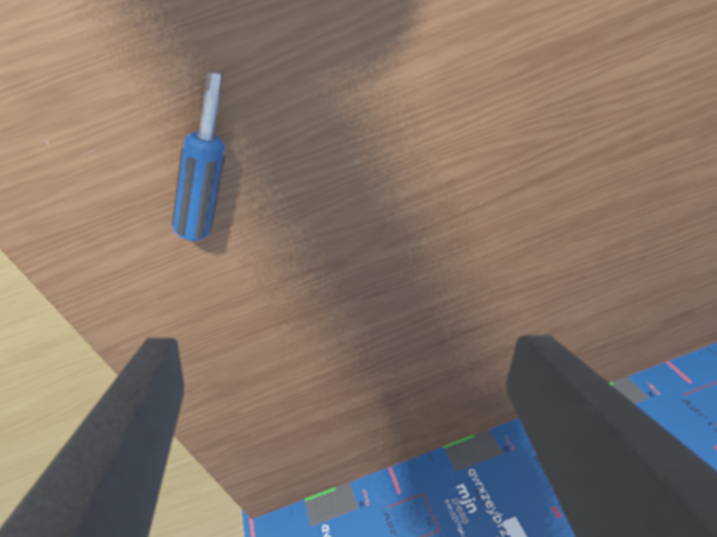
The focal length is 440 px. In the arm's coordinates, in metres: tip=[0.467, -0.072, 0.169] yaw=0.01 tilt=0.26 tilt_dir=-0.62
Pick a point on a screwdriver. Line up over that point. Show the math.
Screwdriver: at (200, 169)
Going straight down, the gripper lands at: (242, 92)
Gap right in the image ~ -0.029 m
Gap up in the image ~ -0.035 m
Image right, in the arm's axes = (cos(yaw), sin(yaw)) = (cos(0.01), sin(0.01)) = (1.000, 0.010)
Image up, in the arm's axes = (-sin(yaw), cos(yaw)) = (-0.010, 1.000)
Move = gap right * image right + gap up * image up = -0.029 * (1.000, 0.010) + (-0.035) * (-0.010, 1.000) = (-0.029, -0.035) m
Target = tip + move = (0.467, -0.072) + (-0.029, -0.035) = (0.438, -0.107) m
Length of the move = sqrt((-0.029)**2 + (-0.035)**2) = 0.045 m
Already lined up (within 0.02 m)? 0.045 >= 0.02, so no
